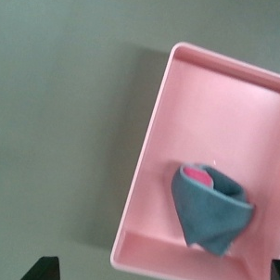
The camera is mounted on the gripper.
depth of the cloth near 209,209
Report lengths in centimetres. around 55.1 cm
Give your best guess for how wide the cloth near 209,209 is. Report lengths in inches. around 5.2 in
